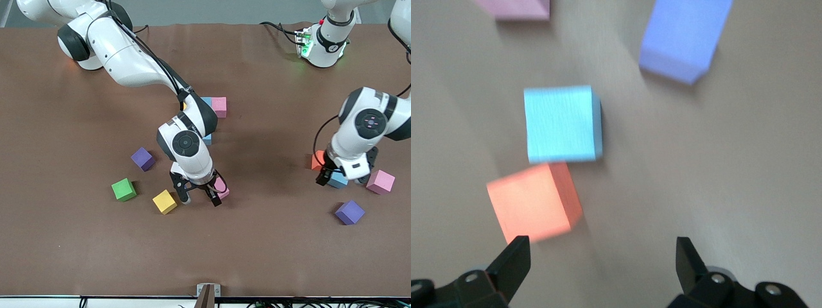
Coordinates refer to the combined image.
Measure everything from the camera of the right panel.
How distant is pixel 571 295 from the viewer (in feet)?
0.956

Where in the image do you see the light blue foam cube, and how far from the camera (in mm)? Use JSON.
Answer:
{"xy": [562, 124], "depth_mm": 216}

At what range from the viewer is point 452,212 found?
0.947 ft

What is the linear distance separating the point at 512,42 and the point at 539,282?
0.905 feet

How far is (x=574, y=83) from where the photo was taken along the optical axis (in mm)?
271

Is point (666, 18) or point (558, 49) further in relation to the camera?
point (558, 49)

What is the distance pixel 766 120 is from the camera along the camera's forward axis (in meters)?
0.265

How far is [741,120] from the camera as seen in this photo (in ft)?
0.874

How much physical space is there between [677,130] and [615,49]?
11.0 centimetres

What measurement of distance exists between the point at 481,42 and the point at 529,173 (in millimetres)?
164

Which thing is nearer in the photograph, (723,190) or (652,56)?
(652,56)

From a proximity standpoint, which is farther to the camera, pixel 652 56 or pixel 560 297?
pixel 560 297

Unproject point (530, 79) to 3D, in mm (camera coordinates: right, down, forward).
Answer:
(-96, -85, 272)

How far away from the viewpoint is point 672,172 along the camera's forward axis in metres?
0.274

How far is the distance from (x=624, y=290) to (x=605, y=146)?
0.556 ft

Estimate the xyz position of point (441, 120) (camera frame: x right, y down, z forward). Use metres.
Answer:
(-0.201, -0.041, 0.280)

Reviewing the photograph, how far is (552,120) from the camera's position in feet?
0.708

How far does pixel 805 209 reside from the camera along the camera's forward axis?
27.2 cm
